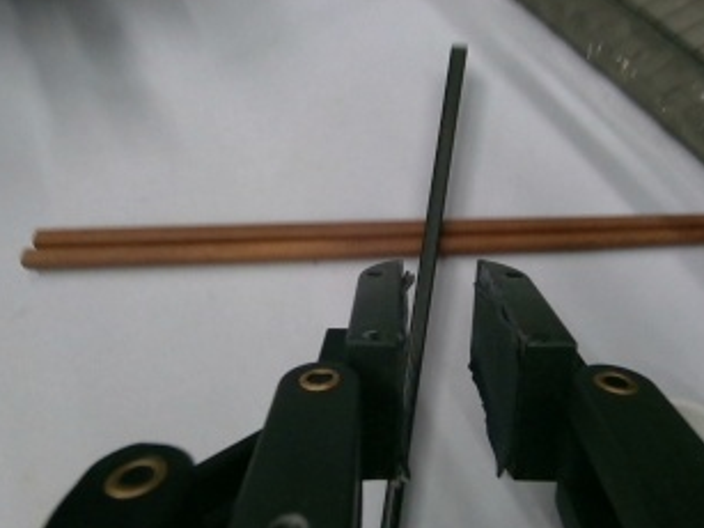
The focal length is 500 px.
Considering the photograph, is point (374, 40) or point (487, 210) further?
point (374, 40)

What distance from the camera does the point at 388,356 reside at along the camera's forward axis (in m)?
0.074

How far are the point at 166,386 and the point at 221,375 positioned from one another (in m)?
0.018

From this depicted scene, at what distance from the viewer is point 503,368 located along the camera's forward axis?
79 mm

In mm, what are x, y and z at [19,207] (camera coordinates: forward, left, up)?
(210, 133, 23)

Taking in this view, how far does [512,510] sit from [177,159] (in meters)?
0.174

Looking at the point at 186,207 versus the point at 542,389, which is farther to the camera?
the point at 186,207

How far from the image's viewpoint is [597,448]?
0.059 metres

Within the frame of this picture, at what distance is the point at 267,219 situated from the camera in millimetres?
185

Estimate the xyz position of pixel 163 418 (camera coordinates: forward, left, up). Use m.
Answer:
(0.159, 0.058, -0.048)

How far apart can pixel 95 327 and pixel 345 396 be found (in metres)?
0.143

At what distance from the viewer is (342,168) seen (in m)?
0.189

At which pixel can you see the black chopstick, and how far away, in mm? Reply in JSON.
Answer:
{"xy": [446, 161], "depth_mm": 175}

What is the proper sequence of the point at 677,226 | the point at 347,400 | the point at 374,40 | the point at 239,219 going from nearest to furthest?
the point at 347,400 < the point at 677,226 < the point at 239,219 < the point at 374,40

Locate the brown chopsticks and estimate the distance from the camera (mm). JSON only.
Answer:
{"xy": [248, 239], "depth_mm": 176}

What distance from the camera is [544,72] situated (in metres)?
0.191

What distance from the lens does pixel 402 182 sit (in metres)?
0.181

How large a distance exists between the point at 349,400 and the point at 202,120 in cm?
17.9

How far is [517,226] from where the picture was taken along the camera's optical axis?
0.160 meters
